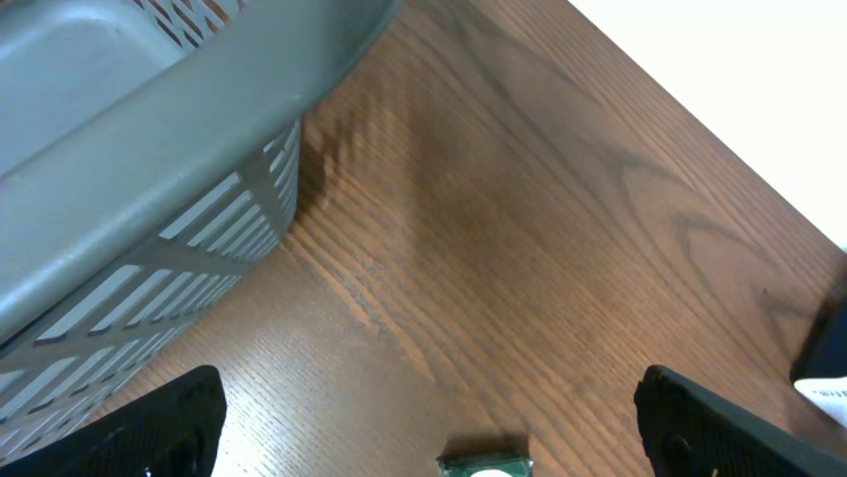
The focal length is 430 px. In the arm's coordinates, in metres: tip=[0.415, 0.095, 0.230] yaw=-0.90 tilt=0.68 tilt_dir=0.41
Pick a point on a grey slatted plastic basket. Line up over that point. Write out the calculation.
Grey slatted plastic basket: at (151, 107)
Spot straight below the gripper: (359, 343)
Error right in the picture: about -0.055 m
Error up in the picture: about 0.054 m
Picture right, in the arm's axes = (cos(yaw), sin(yaw)) = (cos(-0.90), sin(-0.90)) = (0.622, -0.783)
Picture up, in the arm's axes = (-sin(yaw), cos(yaw)) = (0.783, 0.622)
Move = error right * picture right + error up * picture up = -0.055 * (0.622, -0.783) + 0.054 * (0.783, 0.622) = (0.008, 0.077) m
New position = tip + move = (0.415, 0.095) + (0.008, 0.077) = (0.423, 0.172) m
Distance to move = sqrt(0.008^2 + 0.077^2) = 0.077 m
Lined up before the move (within 0.02 m)? 0.077 >= 0.02, so no
